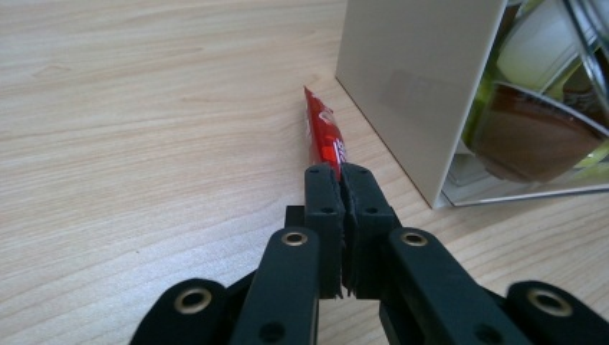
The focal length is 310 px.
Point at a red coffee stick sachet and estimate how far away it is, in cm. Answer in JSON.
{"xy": [323, 132], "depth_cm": 15.7}
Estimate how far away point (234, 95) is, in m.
0.214
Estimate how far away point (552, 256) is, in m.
0.160
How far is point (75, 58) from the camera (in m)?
0.223
